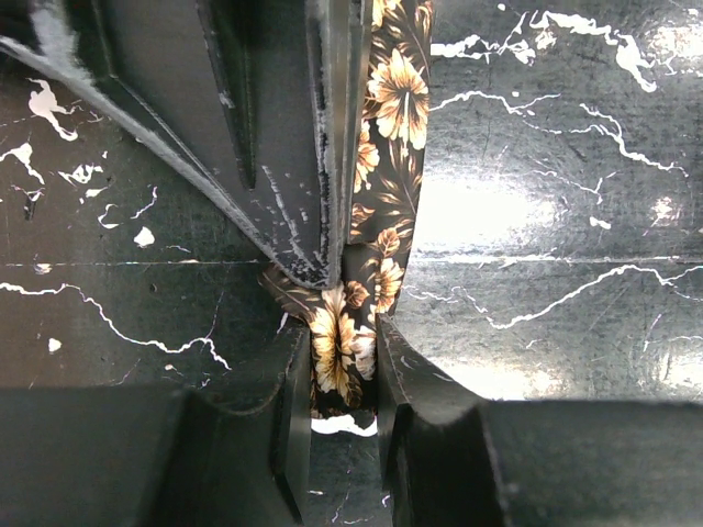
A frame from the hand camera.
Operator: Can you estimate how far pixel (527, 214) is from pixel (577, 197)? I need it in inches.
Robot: I'd say 0.8 inches.
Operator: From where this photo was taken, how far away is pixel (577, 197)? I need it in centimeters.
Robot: Its depth is about 15.9 centimeters.
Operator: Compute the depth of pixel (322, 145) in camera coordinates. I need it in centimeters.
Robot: About 9.4 centimeters from the camera.
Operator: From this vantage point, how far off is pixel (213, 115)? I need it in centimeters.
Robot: Around 10.0 centimeters.
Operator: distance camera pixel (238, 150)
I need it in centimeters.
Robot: Pixel (238, 150) sits about 10.3 centimeters away.
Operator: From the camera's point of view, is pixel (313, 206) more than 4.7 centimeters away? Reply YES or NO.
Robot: YES
